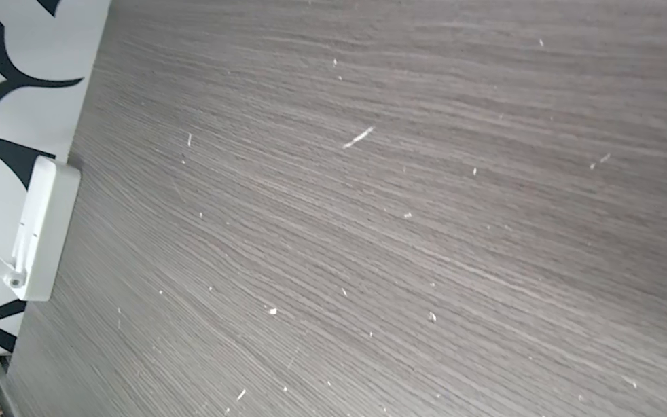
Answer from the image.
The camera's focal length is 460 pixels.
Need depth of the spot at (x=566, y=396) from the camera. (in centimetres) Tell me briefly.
Depth: 16.8 centimeters.
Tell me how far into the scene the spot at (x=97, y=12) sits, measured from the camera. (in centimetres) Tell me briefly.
Depth: 63.4 centimeters.
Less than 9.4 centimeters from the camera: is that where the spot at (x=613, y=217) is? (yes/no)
no
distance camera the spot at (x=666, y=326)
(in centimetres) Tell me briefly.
It's about 14.8 centimeters away.
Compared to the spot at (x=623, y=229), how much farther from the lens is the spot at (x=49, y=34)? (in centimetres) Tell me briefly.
It's 45.1 centimeters deeper.
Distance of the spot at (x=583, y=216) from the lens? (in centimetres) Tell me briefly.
Maybe 18.0 centimeters.
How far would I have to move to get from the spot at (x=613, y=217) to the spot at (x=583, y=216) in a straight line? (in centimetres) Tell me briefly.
The distance is about 1.2 centimeters.
